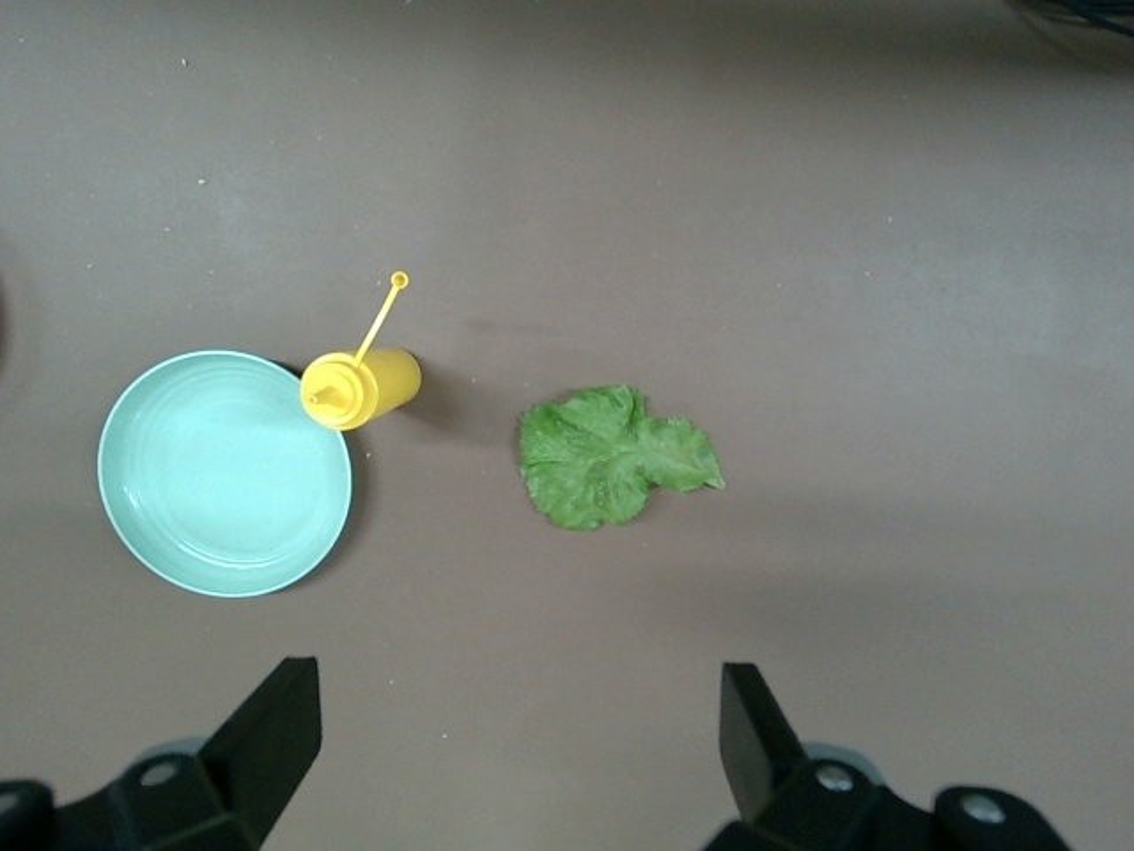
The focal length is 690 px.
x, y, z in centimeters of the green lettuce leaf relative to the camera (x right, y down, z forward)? 1.7, 1.8, 55.6
